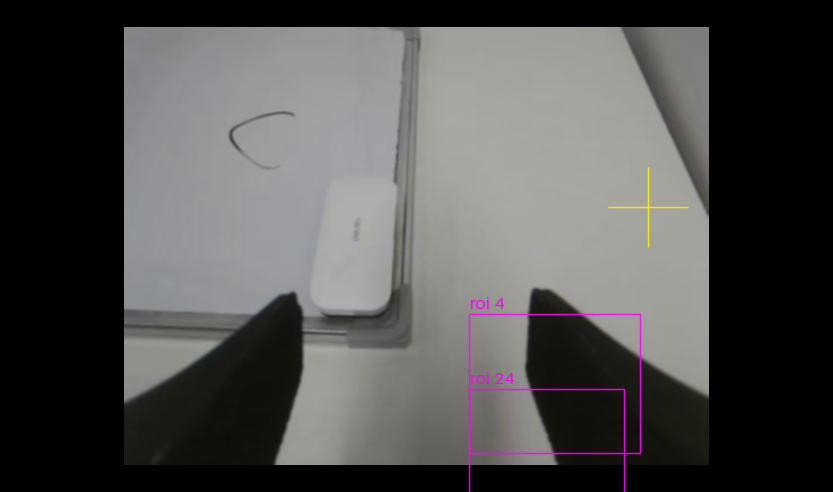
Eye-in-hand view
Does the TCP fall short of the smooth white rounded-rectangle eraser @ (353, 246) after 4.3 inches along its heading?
Yes.

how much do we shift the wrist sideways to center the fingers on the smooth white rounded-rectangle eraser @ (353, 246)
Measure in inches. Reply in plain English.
Estimate: 1.8 inches to the left.

